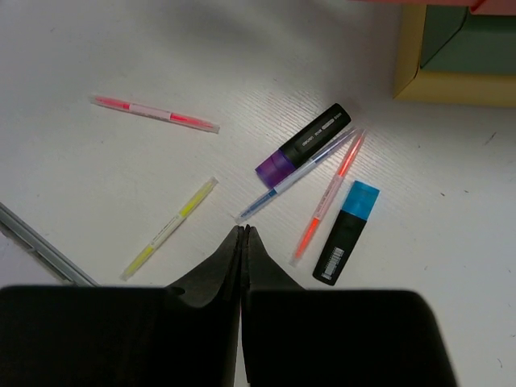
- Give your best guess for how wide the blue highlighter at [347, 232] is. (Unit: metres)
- About 0.027m.
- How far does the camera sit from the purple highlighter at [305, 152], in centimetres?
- It's 31.0cm away.
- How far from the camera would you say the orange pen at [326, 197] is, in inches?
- That's 12.4in.
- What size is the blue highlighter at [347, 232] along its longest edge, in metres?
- Somewhere around 0.105m.
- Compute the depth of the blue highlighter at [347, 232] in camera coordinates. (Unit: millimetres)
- Close to 306mm.
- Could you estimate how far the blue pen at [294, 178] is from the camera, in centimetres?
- I'd estimate 31.9cm.
